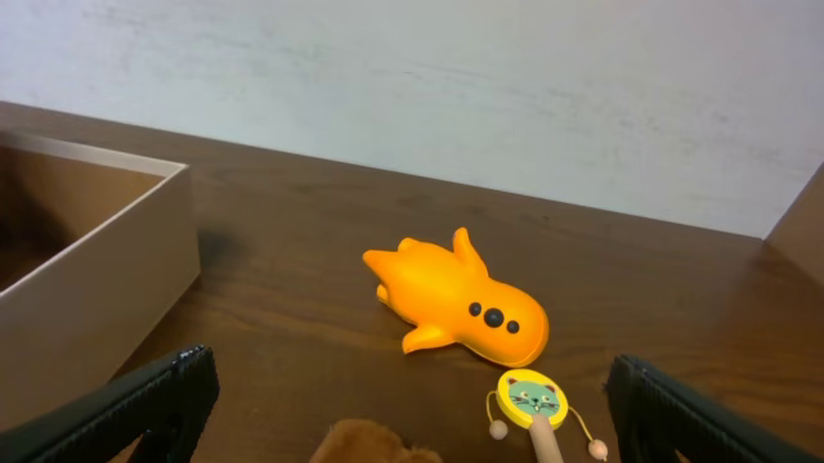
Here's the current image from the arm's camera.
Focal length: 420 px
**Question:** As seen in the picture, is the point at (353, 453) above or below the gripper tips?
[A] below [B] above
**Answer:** [A] below

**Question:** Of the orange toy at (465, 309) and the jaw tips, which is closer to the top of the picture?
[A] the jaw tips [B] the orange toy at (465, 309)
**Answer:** [B] the orange toy at (465, 309)

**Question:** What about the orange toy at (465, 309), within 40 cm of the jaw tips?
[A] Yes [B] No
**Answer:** [A] Yes

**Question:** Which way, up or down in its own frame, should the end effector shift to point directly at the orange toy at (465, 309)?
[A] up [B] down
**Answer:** [B] down

